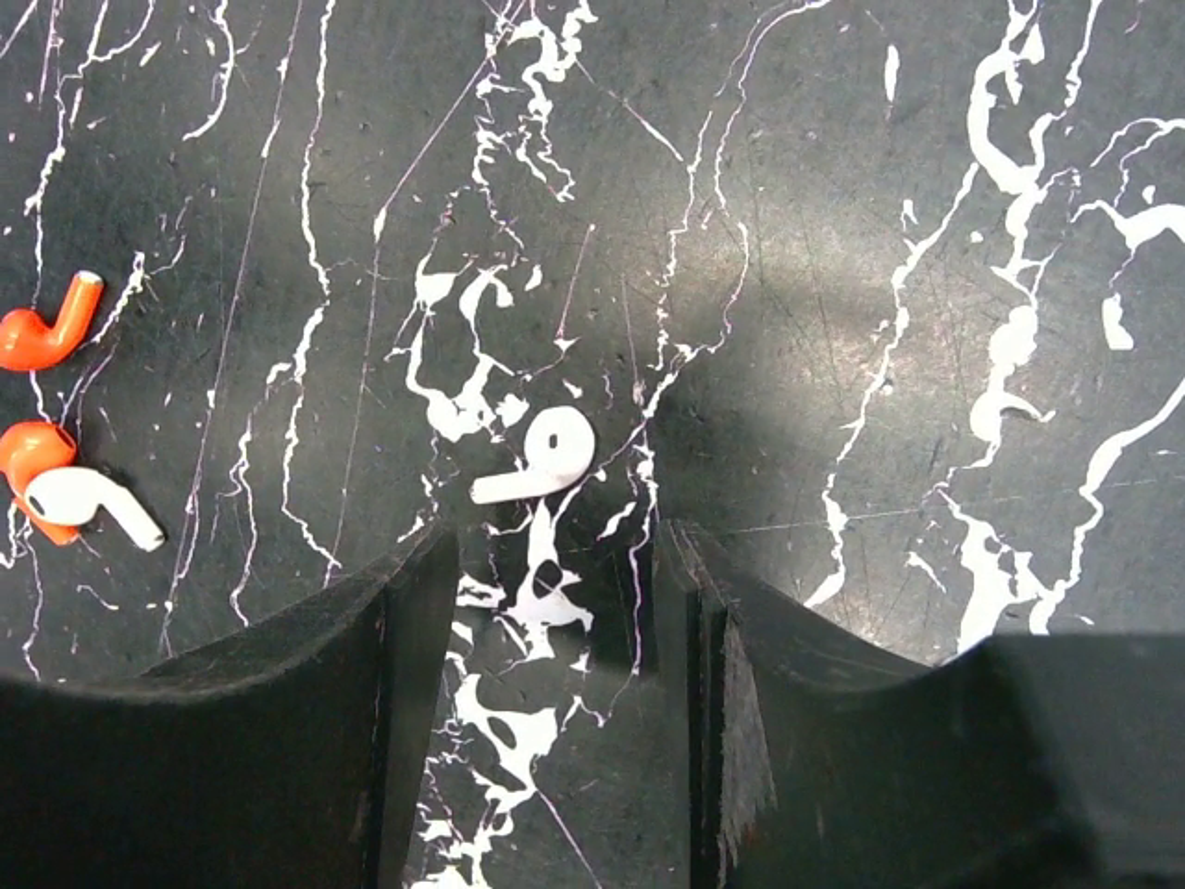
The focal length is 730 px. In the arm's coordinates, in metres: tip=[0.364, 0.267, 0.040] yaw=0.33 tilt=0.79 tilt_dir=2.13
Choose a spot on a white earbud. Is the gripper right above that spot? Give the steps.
White earbud: at (561, 439)
Where the gripper would land: (578, 511)
Error right in the picture: about -0.004 m
Error up in the picture: about 0.017 m
Picture right, in the arm's axes = (cos(yaw), sin(yaw)) = (cos(0.33), sin(0.33)) = (0.946, 0.324)
Picture up, in the arm's axes = (-sin(yaw), cos(yaw)) = (-0.324, 0.946)
Move = error right * picture right + error up * picture up = -0.004 * (0.946, 0.324) + 0.017 * (-0.324, 0.946) = (-0.009, 0.015) m
Target = tip + move = (0.364, 0.267) + (-0.009, 0.015) = (0.355, 0.282) m
Length of the move = sqrt((-0.009)^2 + 0.015^2) = 0.017 m
Lined up (within 0.02 m)? 0.017 < 0.02, so yes
